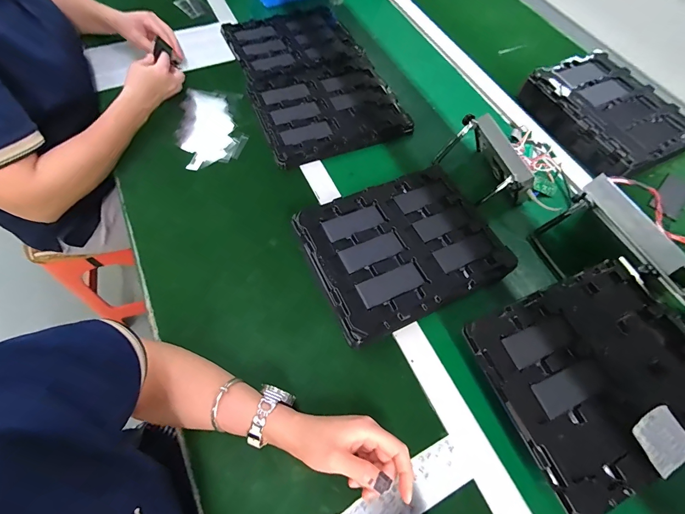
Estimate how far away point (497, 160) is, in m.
0.53
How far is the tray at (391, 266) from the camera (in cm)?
50.5
